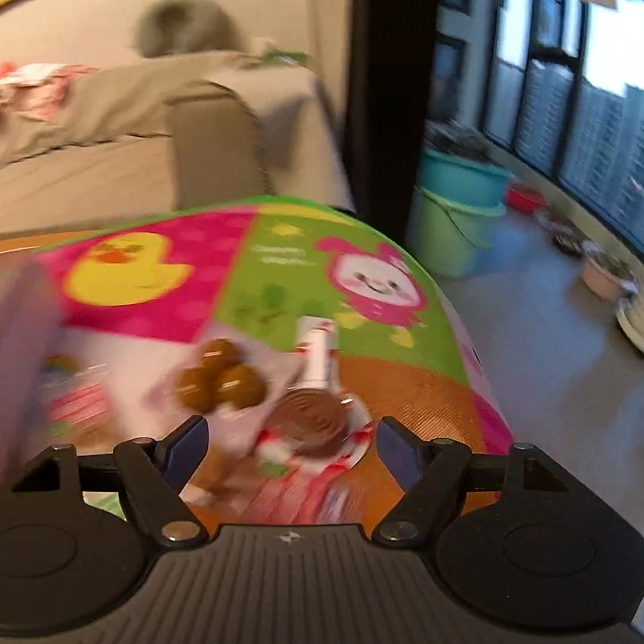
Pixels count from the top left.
Side to side, the width of the round brown cake is about 40 mm.
Along the camera's viewing axis, the box is 166 mm out.
